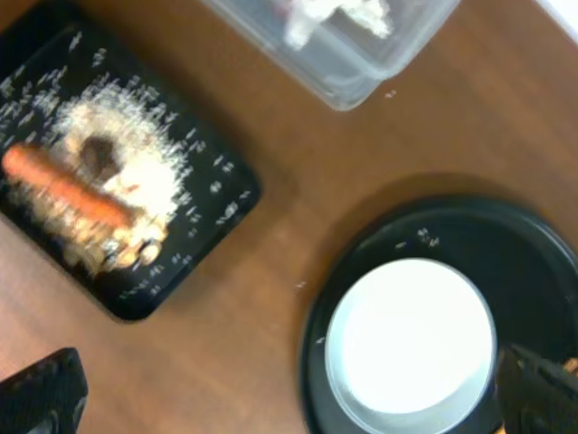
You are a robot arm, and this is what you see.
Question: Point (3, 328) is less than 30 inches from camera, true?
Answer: Yes

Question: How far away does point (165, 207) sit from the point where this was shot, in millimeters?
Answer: ~421 millimeters

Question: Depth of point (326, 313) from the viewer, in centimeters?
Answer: ~43.7 centimeters

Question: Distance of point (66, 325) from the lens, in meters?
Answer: ~0.403 meters

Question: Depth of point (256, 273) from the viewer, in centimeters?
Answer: ~43.7 centimeters

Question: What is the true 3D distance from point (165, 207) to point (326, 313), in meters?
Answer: ~0.196 meters

